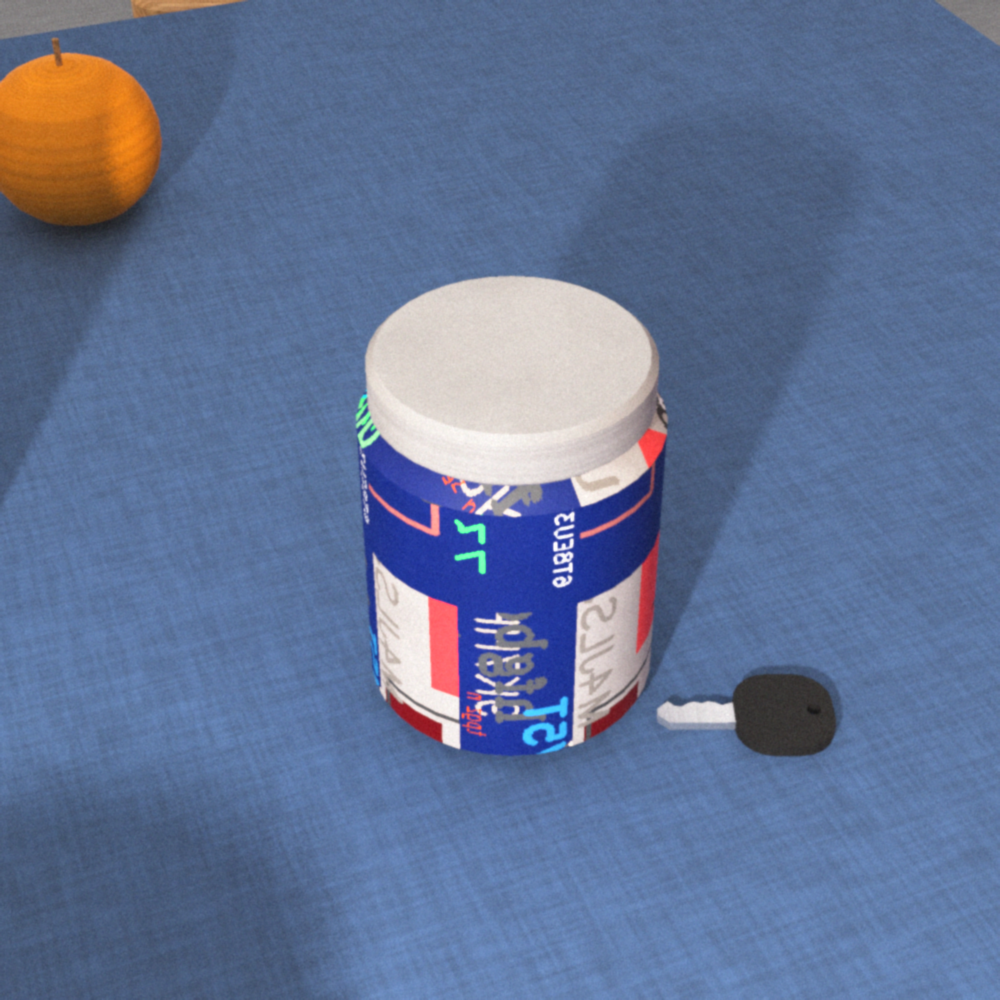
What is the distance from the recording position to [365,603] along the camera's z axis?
1.688 feet

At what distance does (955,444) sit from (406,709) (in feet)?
0.715

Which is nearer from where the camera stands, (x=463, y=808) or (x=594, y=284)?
(x=463, y=808)

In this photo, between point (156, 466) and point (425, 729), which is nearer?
point (425, 729)

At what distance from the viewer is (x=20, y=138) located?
0.641 meters

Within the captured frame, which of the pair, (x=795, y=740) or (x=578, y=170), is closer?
(x=795, y=740)

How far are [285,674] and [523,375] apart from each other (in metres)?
0.127

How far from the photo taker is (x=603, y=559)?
1.397ft

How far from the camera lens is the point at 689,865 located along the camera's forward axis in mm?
440

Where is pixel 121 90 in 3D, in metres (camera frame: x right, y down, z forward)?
(-0.141, -0.153, 0.653)

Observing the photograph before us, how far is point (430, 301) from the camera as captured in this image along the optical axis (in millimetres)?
442

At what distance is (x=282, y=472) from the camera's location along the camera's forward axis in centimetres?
56.2

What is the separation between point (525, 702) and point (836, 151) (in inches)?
14.50

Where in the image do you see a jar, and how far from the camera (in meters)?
(511, 512), 0.408 meters

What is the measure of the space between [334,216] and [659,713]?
292 millimetres

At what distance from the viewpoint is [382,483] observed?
42.2 cm

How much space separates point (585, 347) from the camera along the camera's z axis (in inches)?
16.79

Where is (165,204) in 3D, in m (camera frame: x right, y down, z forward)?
(-0.133, -0.117, 0.695)
